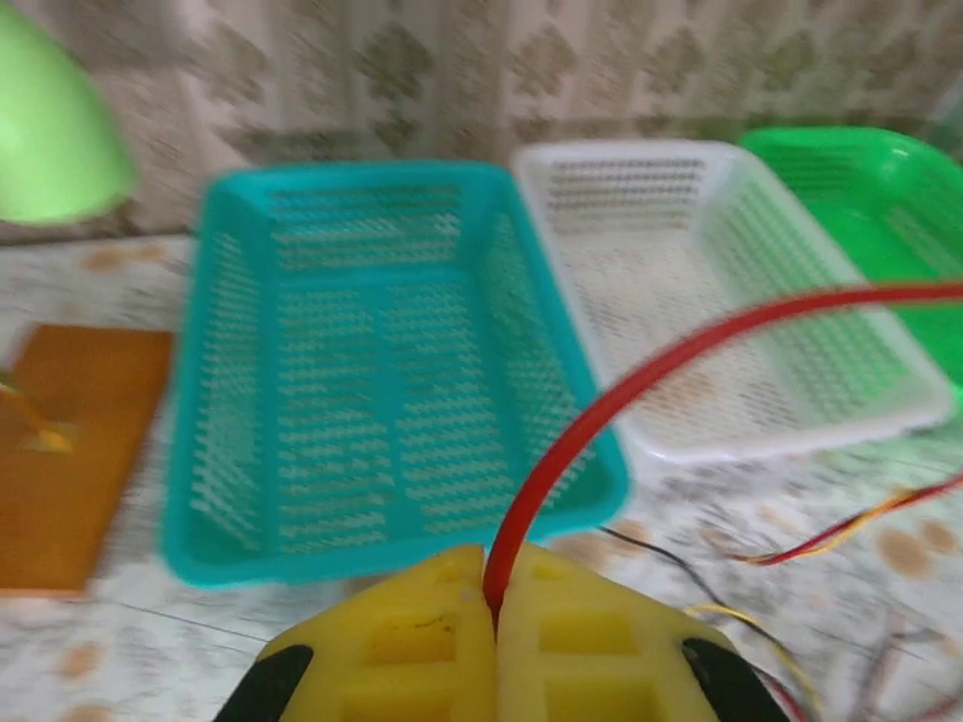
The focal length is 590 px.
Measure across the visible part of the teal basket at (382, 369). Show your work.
Real size ≈ 25.8 cm
Edges: (178, 378), (585, 366)
Size in pixels = √((585 − 178)² + (378 − 366)²) = 407 px
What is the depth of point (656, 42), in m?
0.570
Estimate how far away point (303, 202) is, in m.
0.511
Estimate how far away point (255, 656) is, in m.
0.360
